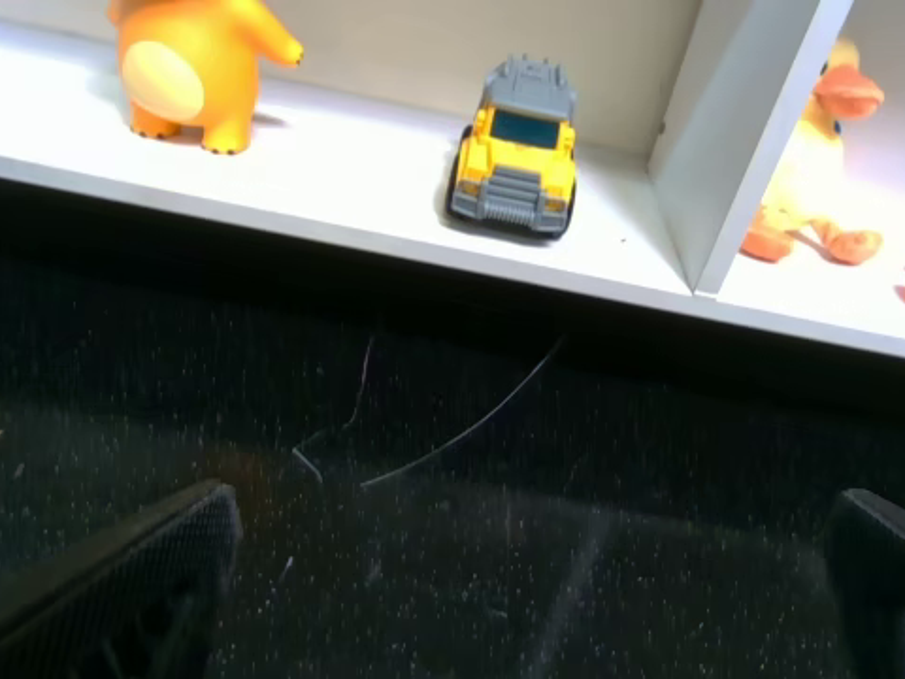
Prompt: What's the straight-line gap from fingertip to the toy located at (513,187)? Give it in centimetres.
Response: 21.2

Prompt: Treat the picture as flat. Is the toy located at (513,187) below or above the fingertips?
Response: above

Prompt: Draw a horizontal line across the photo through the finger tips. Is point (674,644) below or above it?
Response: below

